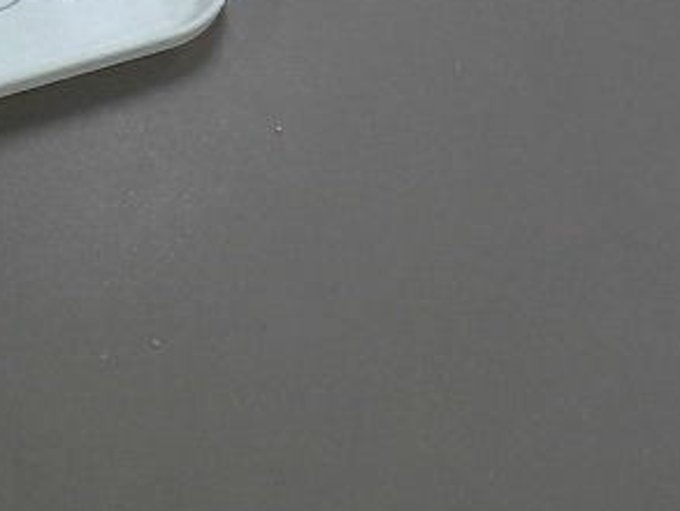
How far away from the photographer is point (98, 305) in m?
0.325

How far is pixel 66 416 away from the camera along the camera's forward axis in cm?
30.8

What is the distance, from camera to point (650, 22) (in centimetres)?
43.0

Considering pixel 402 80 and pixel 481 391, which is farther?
pixel 402 80

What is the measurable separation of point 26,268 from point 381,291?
0.365 ft

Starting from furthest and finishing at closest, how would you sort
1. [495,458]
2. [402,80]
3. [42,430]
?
[402,80], [495,458], [42,430]

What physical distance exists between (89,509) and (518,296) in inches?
6.15

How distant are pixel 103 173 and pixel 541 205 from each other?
15.0 centimetres

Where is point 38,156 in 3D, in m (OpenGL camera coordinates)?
(-0.095, 0.031, -0.342)

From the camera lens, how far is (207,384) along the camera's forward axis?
1.057 feet

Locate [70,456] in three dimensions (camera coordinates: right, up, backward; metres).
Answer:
(-0.077, -0.057, -0.303)

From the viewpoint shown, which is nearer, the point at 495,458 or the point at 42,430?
the point at 42,430

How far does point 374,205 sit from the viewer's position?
1.194 feet

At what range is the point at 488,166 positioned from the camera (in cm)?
38.2

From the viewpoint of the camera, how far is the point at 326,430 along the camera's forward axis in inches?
12.79

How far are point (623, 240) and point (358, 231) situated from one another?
9.6 centimetres

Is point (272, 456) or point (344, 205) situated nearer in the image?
point (272, 456)

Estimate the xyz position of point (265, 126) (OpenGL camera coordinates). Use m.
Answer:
(-0.025, 0.043, -0.367)

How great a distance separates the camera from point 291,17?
1.278 ft

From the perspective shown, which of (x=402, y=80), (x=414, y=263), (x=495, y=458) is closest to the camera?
(x=495, y=458)

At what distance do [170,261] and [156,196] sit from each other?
0.023 metres

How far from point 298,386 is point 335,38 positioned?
5.21 inches

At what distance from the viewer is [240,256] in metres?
0.344
